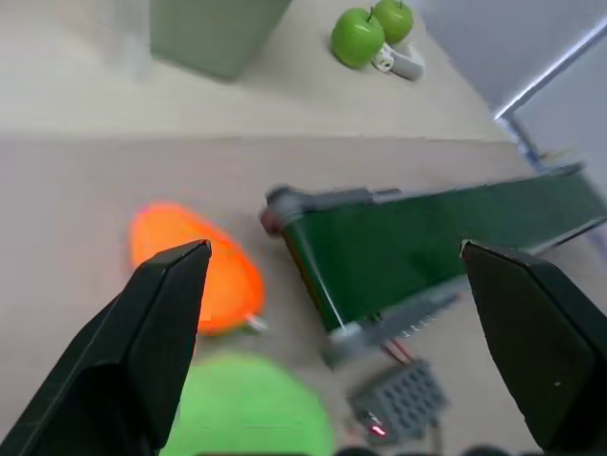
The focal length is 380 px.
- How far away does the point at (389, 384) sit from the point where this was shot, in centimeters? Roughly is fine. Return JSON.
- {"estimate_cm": 24}
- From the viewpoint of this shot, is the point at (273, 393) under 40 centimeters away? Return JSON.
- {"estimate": true}
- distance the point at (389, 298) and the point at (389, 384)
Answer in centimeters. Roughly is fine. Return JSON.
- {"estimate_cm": 6}
